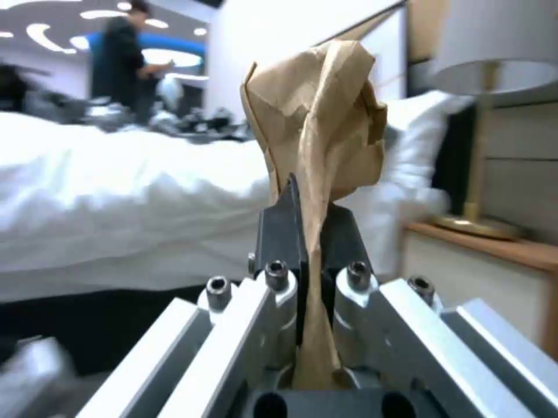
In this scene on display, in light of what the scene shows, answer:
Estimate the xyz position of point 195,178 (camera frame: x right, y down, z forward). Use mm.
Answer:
(-159, -44, 534)

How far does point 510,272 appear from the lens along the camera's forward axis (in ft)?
1.976

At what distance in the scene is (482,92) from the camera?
795mm

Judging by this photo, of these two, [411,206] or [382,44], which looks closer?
[411,206]

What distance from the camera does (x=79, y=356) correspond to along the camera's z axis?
1.817 ft

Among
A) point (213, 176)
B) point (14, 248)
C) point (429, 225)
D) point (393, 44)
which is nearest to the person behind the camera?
point (14, 248)

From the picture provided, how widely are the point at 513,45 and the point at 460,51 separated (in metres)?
0.104

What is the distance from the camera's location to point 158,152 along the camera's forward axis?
0.495m

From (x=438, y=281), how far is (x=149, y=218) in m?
0.730

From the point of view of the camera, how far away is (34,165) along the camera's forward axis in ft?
1.367

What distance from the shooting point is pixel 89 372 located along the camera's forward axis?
0.566m

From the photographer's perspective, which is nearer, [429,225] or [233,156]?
[233,156]

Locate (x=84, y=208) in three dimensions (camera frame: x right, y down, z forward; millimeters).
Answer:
(-302, -1, 432)

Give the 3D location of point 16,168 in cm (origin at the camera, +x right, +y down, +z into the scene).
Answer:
(-38.6, -4.5, 40.9)

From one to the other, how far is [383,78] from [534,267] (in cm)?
79.1

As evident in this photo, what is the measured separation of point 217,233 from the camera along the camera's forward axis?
596mm

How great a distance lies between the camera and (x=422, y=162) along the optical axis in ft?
3.064

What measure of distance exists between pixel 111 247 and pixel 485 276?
0.788 metres

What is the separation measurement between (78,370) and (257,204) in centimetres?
43.6

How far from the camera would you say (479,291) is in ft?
2.173

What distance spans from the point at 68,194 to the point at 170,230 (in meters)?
0.169

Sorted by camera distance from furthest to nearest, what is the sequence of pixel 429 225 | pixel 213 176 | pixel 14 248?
1. pixel 429 225
2. pixel 213 176
3. pixel 14 248

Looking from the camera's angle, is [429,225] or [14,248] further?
[429,225]
